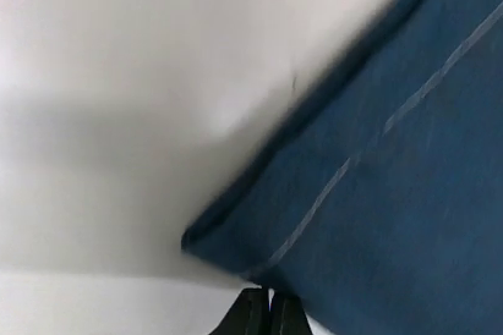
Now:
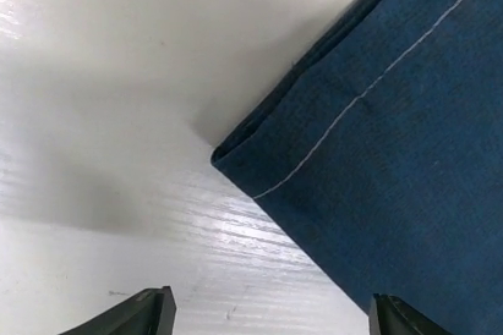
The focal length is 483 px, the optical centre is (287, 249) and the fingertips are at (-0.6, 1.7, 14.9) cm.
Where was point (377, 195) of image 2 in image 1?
[382, 248]
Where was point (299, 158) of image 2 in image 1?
[285, 234]
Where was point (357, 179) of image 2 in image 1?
[358, 241]
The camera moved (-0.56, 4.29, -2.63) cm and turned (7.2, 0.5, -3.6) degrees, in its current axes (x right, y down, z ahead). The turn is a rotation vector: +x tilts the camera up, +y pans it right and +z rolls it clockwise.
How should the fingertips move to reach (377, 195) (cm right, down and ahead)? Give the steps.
Match in image 1: (382, 248)
Lens distortion: small
Without the rotation = (382, 248) rotated by (-7.2, -0.5, 3.6) degrees = (376, 315)
Parallax in y = 315 - 195 = 120 px
Pixels from centre = 315 - 249 = 66 px
Depth = (focal length · move down - pixels from centre · move ahead) / parallax = (483 · 4.29 - 66 · (-2.63)) / 120 = (2072.07 - (-173.58)) / 120 = 2245.65 / 120 = 18.7 cm
Right of the camera = (x - centre x) · depth / focal length = (377 - 287) · 18.7 / 483 = 3.5 cm
Down from the camera = (y - centre y) · depth / focal length = (195 - 249) · 18.7 / 483 = -2.1 cm
From the fingertips = (right, down, depth) - fingertips = (3.5, -2.1, 18.7) - (-0.6, 1.7, 14.9) = (4.1, -3.8, 3.8) cm
Would closing now pinch that exact spot? no
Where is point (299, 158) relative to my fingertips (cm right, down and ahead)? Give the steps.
Match in image 1: (285, 234)
Lens distortion: small
Without the rotation = (285, 234) rotated by (-7.2, -0.5, 3.6) degrees = (280, 295)
Parallax in y = 295 - 158 = 137 px
Pixels from centre = 295 - 249 = 46 px
Depth = (focal length · move down - pixels from centre · move ahead) / parallax = (483 · 4.29 - 46 · (-2.63)) / 137 = (2072.07 - (-120.98)) / 137 = 2193.05 / 137 = 16.0 cm
Right of the camera = (x - centre x) · depth / focal length = (299 - 287) · 16.0 / 483 = 0.4 cm
Down from the camera = (y - centre y) · depth / focal length = (158 - 249) · 16.0 / 483 = -3.0 cm
From the fingertips = (right, down, depth) - fingertips = (0.4, -3.0, 16.0) - (-0.6, 1.7, 14.9) = (1.0, -4.7, 1.1) cm
Would closing now pinch that exact spot? no
